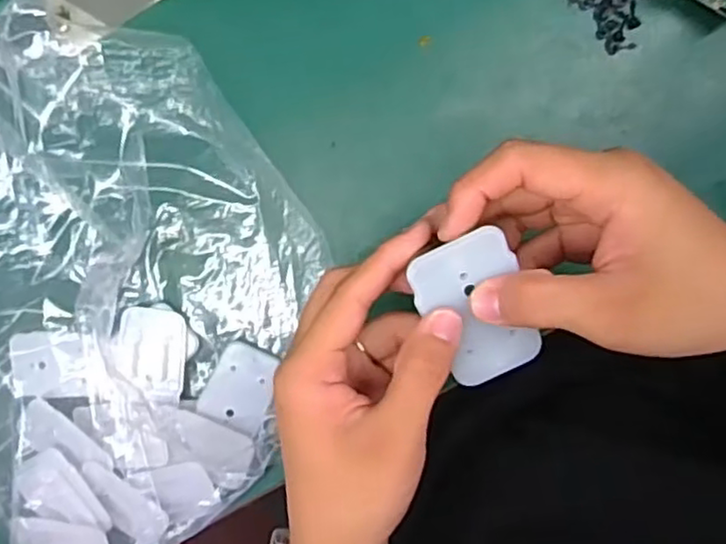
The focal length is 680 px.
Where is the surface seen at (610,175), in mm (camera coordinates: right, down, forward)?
(93, -36, 255)

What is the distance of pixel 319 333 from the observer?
0.290 meters

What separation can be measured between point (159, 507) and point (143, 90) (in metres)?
0.268

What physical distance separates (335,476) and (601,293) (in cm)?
12.9

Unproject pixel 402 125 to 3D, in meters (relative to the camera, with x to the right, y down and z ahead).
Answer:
(0.026, -0.092, 0.439)

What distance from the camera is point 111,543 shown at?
1.513ft

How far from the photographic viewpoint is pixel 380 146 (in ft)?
1.443

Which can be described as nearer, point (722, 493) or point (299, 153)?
point (722, 493)

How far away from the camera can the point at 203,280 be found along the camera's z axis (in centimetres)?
45.2

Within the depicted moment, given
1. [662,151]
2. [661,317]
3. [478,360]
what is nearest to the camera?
[661,317]

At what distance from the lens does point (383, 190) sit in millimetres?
440

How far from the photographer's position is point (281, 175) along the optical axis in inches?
16.85

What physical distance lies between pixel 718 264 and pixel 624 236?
4.0 centimetres

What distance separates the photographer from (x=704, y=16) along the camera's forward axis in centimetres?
41.3

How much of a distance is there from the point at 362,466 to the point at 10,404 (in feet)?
0.976

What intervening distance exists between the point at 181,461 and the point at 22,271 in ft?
0.534

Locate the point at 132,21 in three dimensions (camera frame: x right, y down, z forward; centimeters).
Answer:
(-14.0, -15.2, 43.2)

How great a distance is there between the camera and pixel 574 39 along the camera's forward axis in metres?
0.427

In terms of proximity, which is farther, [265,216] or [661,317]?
[265,216]

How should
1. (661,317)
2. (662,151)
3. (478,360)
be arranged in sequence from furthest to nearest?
(662,151) > (478,360) > (661,317)

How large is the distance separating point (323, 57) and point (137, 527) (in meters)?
0.330

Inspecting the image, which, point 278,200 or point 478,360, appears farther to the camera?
point 278,200

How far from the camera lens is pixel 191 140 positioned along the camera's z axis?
0.443m
